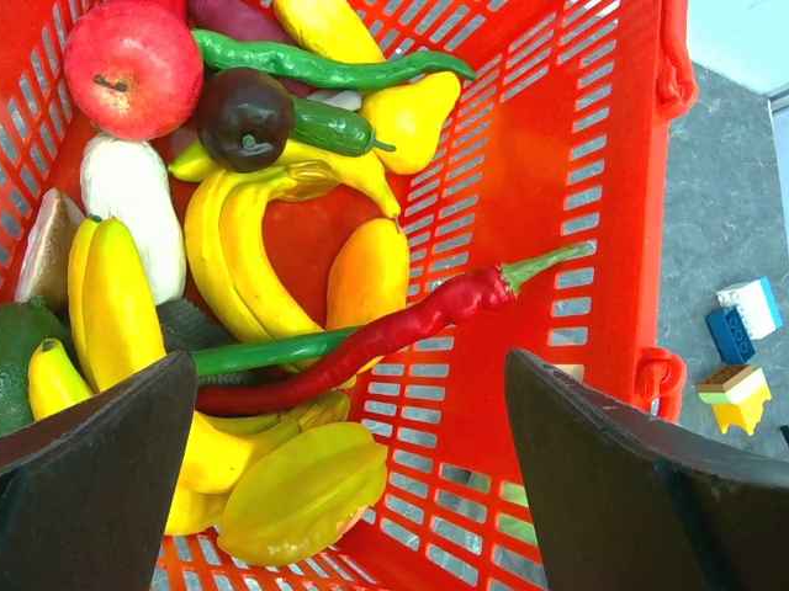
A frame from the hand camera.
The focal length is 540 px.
The red chili sits 15.5 centimeters from the gripper's fingertips.
The approach-axis offset between the TCP and the food seen at (126, 193) is 17.5 centimeters.
In the gripper's forward direction, the gap from the tips to the red apple seen at (133, 68) measures 20.3 centimeters.
I need to move sideways to line up with the food seen at (126, 193), and the move is 13.6 centimeters left.
Along where the gripper points, the separation between its tips and the long green pepper seen at (275, 58) is 28.6 centimeters.
